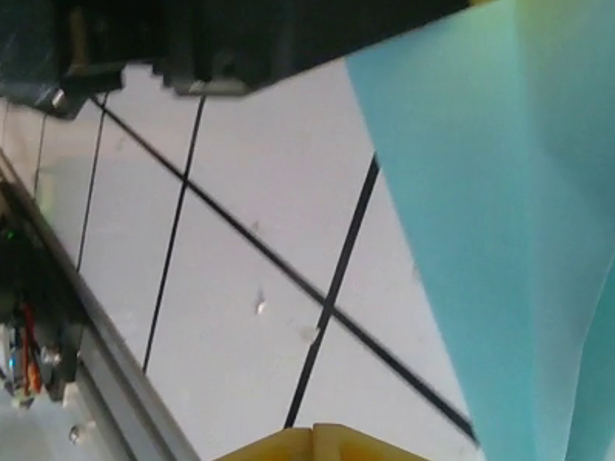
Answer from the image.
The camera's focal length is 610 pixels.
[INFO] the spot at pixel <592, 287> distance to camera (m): 0.122
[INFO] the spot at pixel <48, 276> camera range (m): 0.370
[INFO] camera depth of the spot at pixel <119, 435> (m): 0.312
